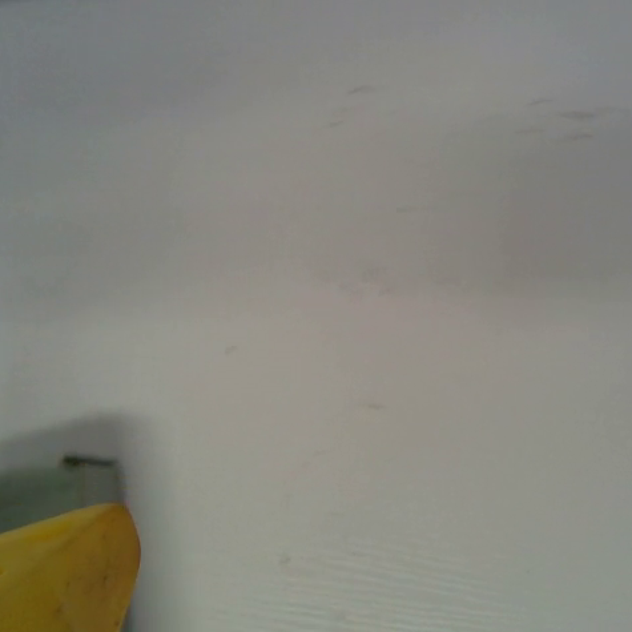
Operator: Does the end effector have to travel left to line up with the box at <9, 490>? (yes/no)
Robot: yes
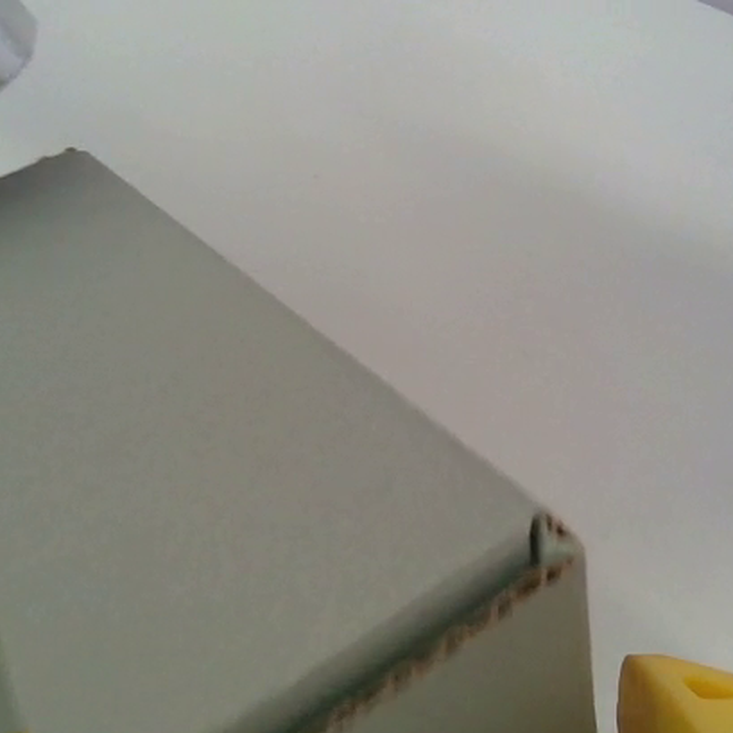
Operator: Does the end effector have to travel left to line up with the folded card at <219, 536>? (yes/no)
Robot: yes
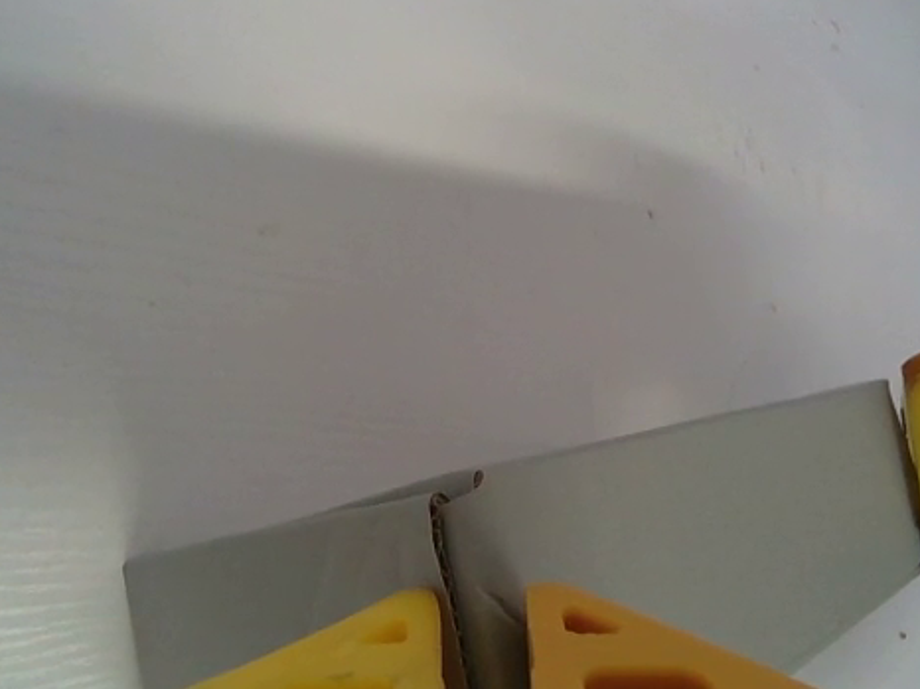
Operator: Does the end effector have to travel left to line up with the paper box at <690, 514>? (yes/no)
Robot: no
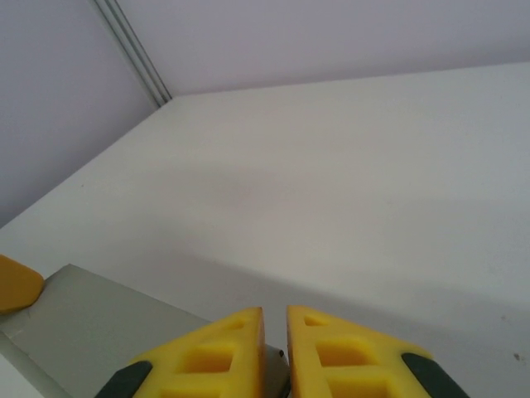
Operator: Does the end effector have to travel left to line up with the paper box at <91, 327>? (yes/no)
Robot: yes
